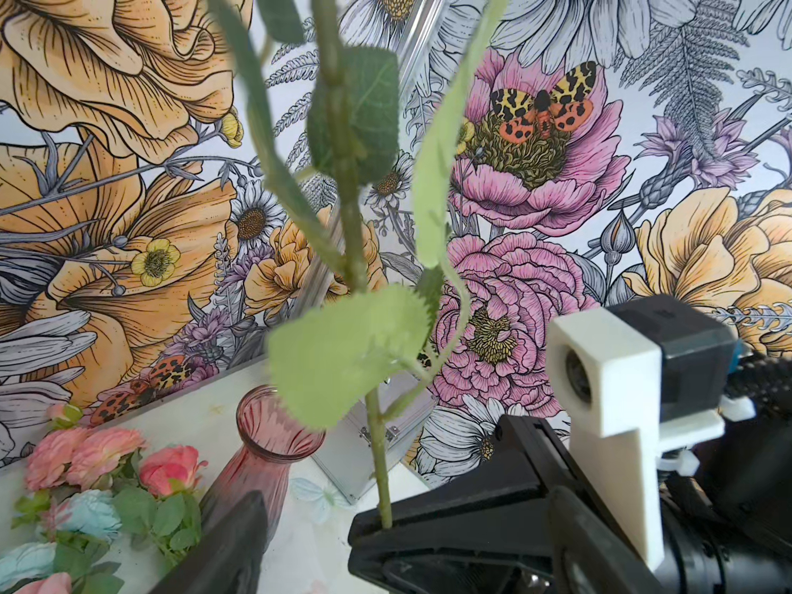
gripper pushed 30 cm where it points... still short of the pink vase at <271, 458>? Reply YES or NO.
NO.
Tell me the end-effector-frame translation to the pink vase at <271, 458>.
Using the gripper's own axes, the move from the fingertips to the pink vase at <271, 458> is 14.3 cm to the left, 20.7 cm down and 20.2 cm forward.
